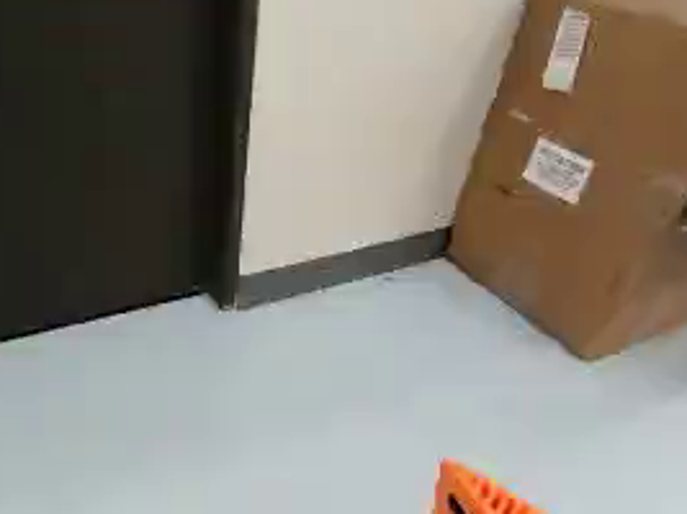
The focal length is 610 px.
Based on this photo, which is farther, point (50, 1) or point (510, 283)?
point (510, 283)

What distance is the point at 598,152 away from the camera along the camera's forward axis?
55.93 inches

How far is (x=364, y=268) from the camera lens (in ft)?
5.614

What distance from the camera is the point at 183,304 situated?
152.0 cm

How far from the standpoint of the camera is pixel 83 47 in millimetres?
1103

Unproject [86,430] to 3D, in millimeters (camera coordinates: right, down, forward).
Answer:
(-512, 346, 1125)

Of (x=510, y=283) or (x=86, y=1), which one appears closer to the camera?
(x=86, y=1)

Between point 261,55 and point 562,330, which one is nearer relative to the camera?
point 261,55

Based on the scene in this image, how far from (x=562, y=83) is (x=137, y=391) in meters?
1.095

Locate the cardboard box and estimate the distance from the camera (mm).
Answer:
(608, 173), 1408 mm

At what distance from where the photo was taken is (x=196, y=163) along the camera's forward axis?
136.0 centimetres

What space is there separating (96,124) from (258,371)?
0.626 m

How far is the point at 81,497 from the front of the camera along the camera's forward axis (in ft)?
3.277

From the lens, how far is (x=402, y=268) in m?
1.793

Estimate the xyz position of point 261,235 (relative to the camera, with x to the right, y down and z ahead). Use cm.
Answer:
(-20.0, -5.2, 147.4)

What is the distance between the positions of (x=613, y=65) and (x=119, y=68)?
0.935m

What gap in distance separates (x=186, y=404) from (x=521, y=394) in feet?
2.365

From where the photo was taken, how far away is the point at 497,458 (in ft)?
4.117
